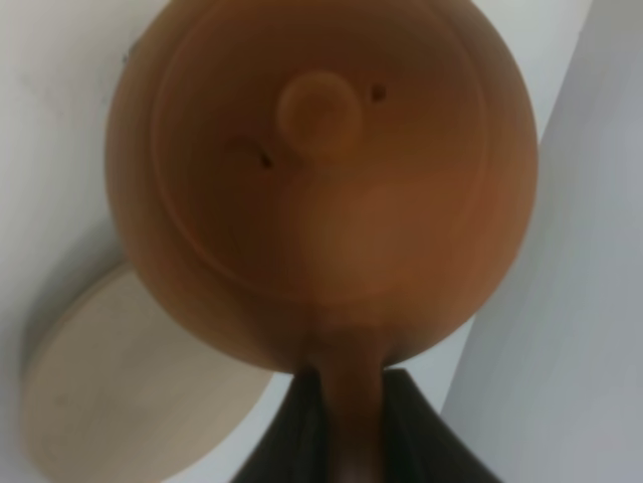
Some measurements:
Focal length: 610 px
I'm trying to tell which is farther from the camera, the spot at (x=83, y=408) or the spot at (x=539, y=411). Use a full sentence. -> Seen from the camera, of the spot at (x=83, y=408) and the spot at (x=539, y=411) the further one is the spot at (x=539, y=411).
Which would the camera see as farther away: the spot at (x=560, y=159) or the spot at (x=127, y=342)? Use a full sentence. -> Of the spot at (x=560, y=159) and the spot at (x=127, y=342), the one with the larger depth is the spot at (x=560, y=159).
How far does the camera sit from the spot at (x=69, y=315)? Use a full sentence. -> The distance from the camera to the spot at (x=69, y=315) comes out to 7.9 inches.
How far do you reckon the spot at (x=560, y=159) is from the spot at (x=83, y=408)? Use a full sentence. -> As the crow flies, the spot at (x=560, y=159) to the spot at (x=83, y=408) is 12.3 inches.
